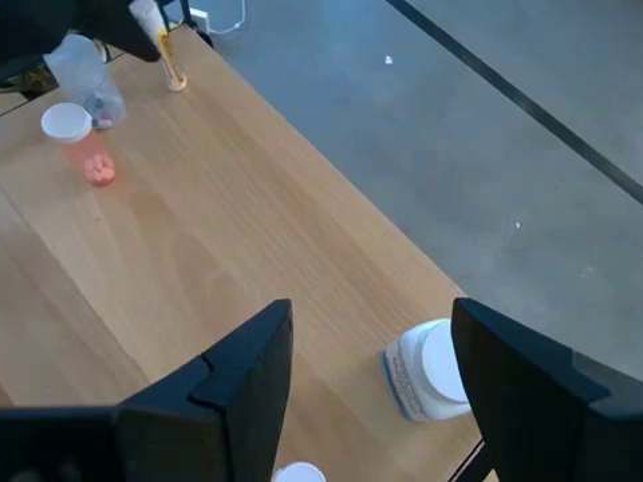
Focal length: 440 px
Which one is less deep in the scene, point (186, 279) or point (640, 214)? point (186, 279)
